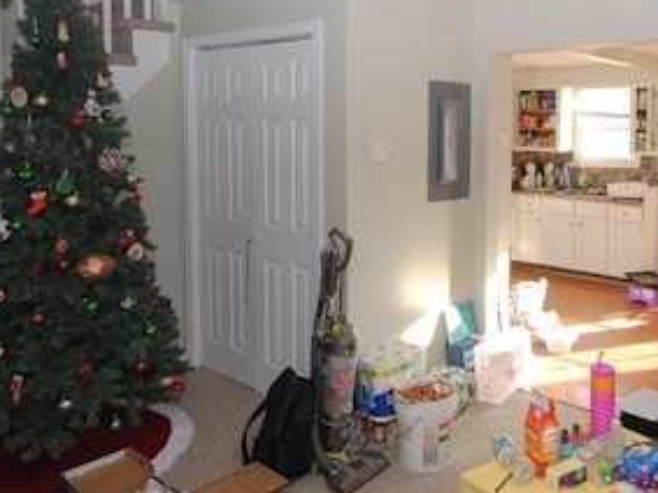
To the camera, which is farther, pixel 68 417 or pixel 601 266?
pixel 601 266

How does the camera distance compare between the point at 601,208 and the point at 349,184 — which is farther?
the point at 601,208

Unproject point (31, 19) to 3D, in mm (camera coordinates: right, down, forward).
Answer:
(-1280, -1015, 3304)

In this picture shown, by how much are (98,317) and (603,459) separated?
7.55ft

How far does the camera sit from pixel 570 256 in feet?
21.7

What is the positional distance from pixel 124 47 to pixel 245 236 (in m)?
1.29

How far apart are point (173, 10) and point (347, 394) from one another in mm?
2571

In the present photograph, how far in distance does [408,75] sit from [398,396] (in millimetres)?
1649

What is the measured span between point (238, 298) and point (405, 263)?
3.48ft

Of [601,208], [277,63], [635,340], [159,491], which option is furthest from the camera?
[601,208]

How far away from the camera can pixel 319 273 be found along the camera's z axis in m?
3.71

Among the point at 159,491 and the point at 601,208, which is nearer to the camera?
the point at 159,491

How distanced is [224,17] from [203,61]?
0.35m

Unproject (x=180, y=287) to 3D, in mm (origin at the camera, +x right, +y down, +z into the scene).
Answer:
(-883, 233, 4662)

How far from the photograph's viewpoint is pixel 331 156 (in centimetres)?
358

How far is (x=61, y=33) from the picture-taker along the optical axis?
3.27 meters

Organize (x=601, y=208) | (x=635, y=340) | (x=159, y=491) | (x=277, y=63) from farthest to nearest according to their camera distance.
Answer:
(x=601, y=208), (x=635, y=340), (x=277, y=63), (x=159, y=491)

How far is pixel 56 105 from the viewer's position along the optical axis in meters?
3.32

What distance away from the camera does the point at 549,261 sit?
22.3ft

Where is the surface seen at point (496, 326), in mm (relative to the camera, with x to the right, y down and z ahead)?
(1060, 496, 4333)

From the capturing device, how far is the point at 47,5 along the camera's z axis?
329 centimetres

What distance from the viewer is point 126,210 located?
11.5 ft

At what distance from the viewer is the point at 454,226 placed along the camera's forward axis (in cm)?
410
